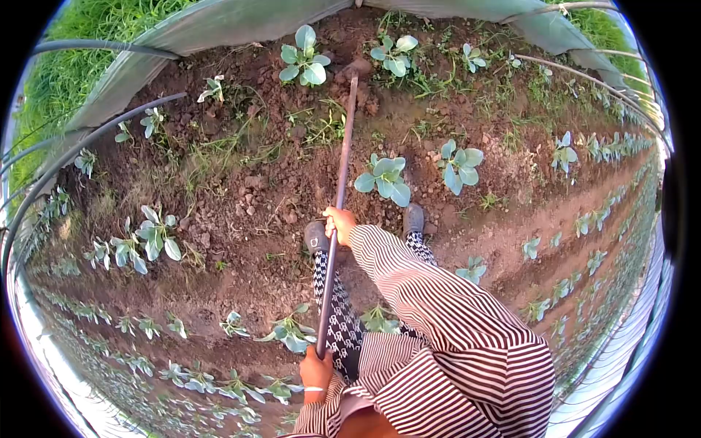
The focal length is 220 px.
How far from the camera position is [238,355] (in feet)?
3.910

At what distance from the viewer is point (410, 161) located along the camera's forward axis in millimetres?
1005

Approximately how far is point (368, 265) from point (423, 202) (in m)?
0.695

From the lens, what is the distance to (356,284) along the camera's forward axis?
109.3 centimetres

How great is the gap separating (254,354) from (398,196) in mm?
1371

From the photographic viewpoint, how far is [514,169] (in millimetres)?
947

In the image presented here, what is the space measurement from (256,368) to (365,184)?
4.685ft

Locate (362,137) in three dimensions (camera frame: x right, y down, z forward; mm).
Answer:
(114, -322, 982)

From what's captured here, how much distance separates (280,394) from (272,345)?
1.187 ft

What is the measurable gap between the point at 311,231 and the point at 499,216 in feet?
3.587

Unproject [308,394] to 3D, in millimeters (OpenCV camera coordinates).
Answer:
(-64, 405, 358)

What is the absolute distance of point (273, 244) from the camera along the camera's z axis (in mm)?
1083

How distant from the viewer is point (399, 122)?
3.221ft

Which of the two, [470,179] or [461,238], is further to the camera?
[461,238]

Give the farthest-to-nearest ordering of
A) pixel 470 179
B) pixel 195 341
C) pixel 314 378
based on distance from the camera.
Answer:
pixel 195 341 → pixel 470 179 → pixel 314 378

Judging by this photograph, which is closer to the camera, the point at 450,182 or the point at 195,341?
the point at 450,182

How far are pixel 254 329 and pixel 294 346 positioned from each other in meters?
0.288

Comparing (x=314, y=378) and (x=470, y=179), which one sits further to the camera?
(x=470, y=179)

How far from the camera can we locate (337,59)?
848 millimetres

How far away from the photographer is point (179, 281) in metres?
1.078

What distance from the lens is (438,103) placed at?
0.960 metres

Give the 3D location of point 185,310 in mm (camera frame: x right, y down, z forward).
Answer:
(-936, 629, 1038)

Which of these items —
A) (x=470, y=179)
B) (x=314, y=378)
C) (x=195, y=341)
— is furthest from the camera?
(x=195, y=341)
